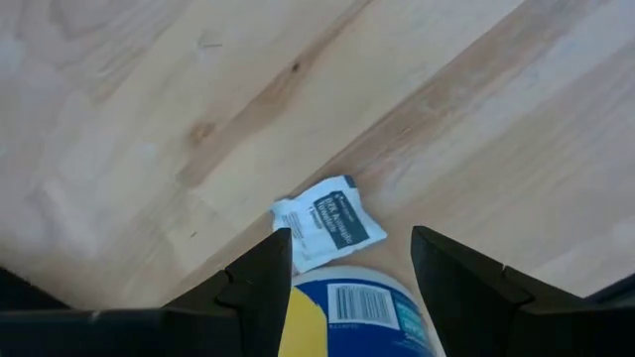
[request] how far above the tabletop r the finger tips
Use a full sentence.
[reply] To bring its tips level with the tabletop, the hand must descend 6 cm.
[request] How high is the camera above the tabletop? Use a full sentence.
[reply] The lens's height over the tabletop is 15 cm.
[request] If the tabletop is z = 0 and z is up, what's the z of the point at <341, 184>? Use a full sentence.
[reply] Relative to the tabletop, the height of the point at <341, 184> is 0 cm.
